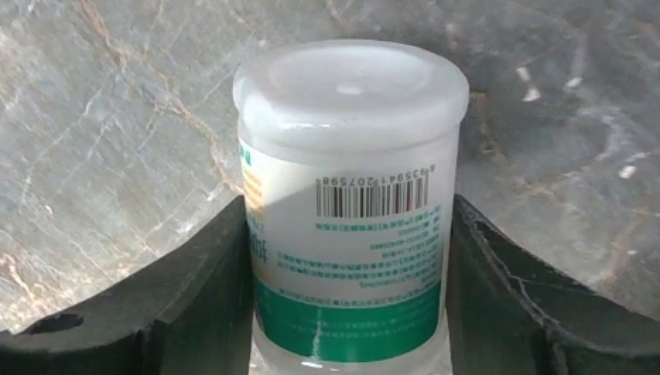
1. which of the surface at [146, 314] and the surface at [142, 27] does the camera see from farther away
The surface at [142, 27]
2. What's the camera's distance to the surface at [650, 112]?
14.3 centimetres
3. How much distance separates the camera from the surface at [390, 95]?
10.9 centimetres
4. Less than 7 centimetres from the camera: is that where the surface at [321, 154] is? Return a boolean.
False
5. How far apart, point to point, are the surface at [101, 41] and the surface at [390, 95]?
9.8 centimetres
